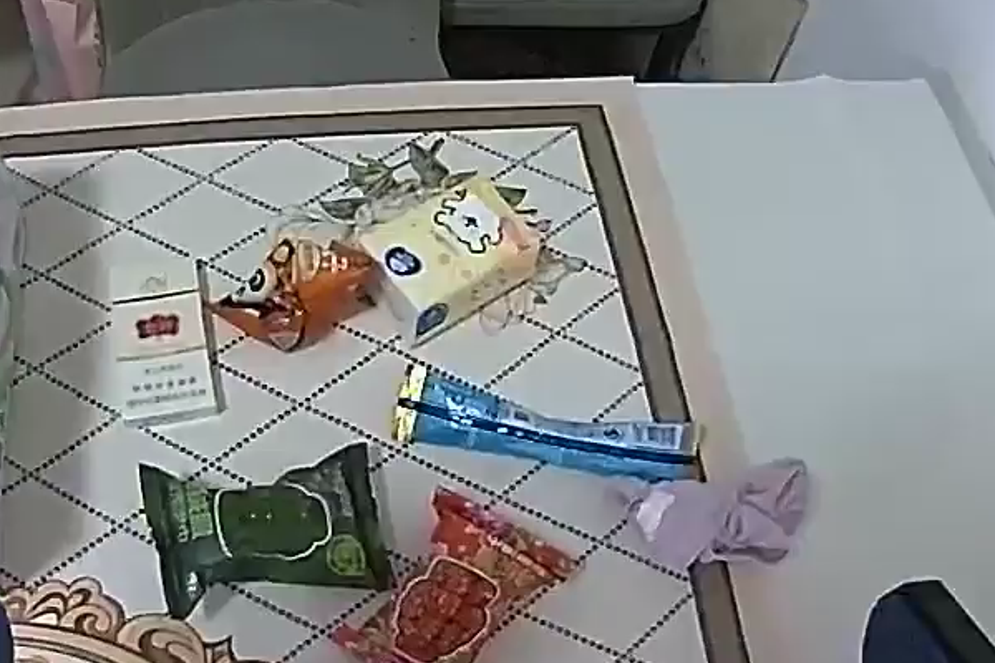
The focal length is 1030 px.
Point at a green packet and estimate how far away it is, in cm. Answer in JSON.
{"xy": [310, 527], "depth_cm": 51.2}
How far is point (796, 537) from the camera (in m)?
0.571
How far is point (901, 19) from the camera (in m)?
0.883
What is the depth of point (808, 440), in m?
0.605
